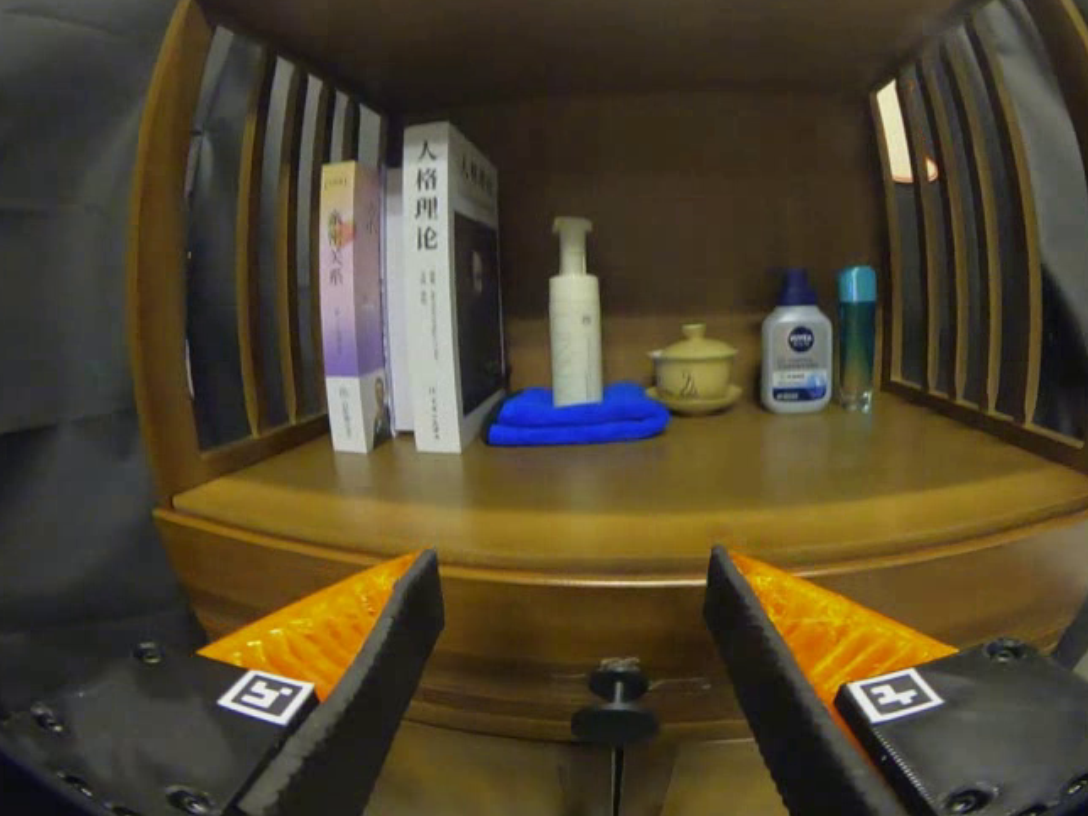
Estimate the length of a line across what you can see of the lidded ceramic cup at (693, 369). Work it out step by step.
Actual size ~ 7.1 cm
Edges: (652, 369), (735, 369)
Size in pixels = 735 - 652 = 83 px
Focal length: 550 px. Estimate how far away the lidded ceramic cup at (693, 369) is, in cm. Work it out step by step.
Distance from the camera = focal length * actual size / size in pixels = 550 * 7.1 / 83 = 47.0 cm
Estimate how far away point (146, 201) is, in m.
0.229
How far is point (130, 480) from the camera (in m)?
0.597
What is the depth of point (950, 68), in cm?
31.4
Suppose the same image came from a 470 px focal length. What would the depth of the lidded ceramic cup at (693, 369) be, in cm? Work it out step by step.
Distance from the camera = focal length * actual size / size in pixels = 470 * 7.1 / 83 = 40.2 cm
